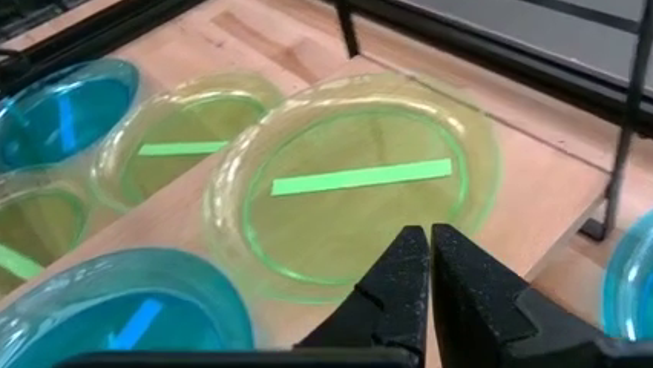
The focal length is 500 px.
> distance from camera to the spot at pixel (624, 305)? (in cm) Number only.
22.4
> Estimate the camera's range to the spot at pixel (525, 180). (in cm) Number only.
24.0
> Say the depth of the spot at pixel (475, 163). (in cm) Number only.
25.7
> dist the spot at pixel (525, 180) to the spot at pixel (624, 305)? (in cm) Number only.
7.5
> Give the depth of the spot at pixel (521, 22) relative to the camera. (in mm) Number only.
1885
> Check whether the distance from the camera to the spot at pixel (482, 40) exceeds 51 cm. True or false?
False
